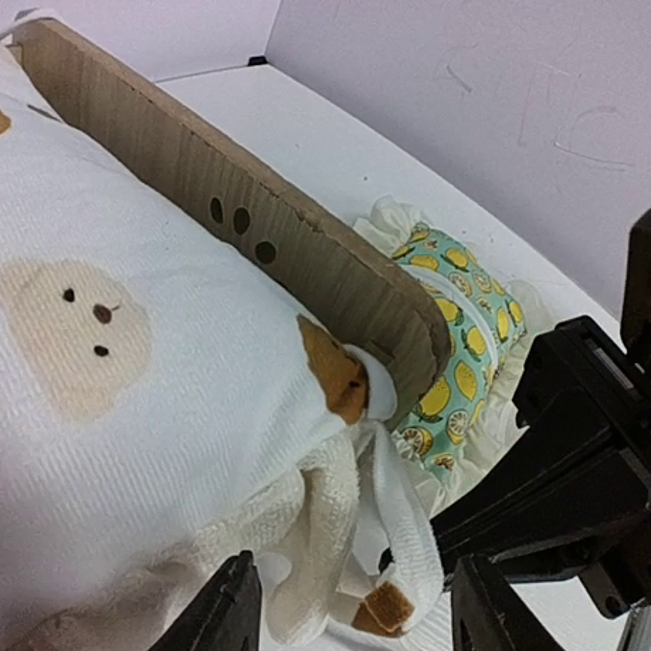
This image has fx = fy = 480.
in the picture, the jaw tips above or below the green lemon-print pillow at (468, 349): Below
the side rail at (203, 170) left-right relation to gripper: Left
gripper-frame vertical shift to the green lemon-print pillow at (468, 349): Down: 51 millimetres
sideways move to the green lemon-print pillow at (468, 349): Right: 68 millimetres
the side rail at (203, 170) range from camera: 200 millimetres
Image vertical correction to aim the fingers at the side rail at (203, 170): Up
